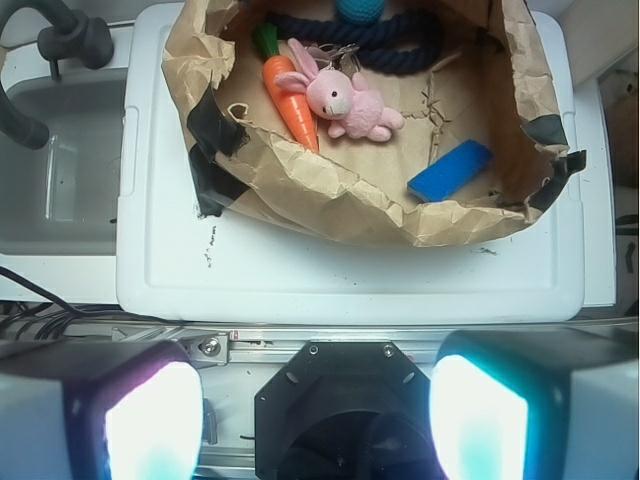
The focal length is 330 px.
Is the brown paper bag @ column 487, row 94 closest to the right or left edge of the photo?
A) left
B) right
B

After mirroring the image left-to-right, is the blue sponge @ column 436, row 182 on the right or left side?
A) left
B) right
A

